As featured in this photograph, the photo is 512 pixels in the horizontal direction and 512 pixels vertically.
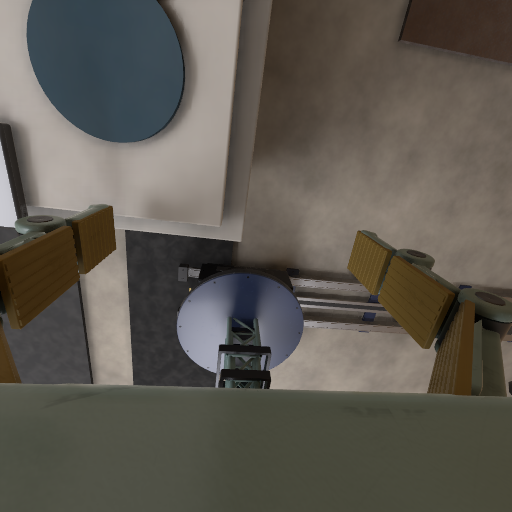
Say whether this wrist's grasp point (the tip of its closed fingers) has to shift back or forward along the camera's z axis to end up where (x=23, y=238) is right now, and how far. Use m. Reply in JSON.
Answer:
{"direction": "back", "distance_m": 0.078}

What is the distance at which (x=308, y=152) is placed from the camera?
1037mm

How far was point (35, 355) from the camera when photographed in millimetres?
1291

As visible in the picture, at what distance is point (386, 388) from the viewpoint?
1.604 metres

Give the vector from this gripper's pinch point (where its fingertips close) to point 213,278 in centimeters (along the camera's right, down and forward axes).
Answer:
(-13.7, 9.2, 74.1)

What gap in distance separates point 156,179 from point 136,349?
4.398ft

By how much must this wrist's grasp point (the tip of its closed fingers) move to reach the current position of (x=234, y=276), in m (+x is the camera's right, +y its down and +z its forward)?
(-0.063, 0.085, 0.738)

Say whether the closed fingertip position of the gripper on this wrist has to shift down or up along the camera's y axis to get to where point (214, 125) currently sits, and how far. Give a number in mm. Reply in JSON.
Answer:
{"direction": "up", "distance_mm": 79}

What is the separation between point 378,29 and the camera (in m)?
0.898

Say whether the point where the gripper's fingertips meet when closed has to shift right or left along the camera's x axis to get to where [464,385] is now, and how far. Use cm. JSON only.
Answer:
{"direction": "right", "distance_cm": 6.6}

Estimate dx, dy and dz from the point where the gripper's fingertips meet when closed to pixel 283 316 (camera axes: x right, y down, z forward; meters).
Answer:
(0.118, 0.244, 0.821)

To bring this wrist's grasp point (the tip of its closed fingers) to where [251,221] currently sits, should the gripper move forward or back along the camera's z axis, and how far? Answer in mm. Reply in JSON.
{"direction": "forward", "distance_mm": 932}

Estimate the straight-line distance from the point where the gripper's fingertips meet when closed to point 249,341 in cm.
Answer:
76.9

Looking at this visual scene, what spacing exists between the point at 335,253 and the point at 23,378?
1.661 m

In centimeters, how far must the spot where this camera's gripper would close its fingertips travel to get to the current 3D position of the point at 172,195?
6.2

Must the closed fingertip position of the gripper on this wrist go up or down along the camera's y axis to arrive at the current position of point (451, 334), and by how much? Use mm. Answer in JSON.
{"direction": "down", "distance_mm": 44}

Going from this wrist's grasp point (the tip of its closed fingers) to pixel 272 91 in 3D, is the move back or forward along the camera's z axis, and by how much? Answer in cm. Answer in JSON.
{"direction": "forward", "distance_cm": 74.8}

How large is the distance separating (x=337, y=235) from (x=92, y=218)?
1128mm

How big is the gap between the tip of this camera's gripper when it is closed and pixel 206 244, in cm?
95.0

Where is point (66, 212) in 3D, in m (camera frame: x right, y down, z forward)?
(-0.162, -0.037, 0.227)
